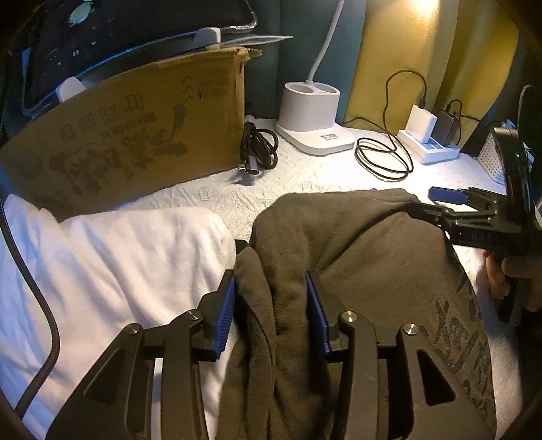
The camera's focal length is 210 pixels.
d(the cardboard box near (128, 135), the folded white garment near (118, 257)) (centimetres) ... 10.5
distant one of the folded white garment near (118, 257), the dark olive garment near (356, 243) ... dark olive garment
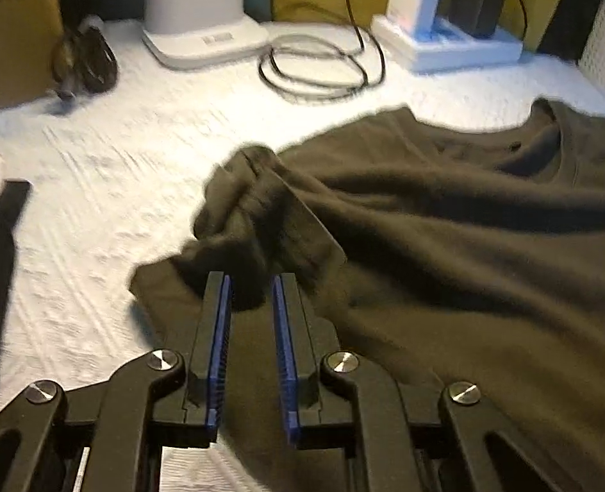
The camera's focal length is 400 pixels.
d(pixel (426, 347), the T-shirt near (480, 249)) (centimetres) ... 6.5
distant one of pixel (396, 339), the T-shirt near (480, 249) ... T-shirt near (480, 249)
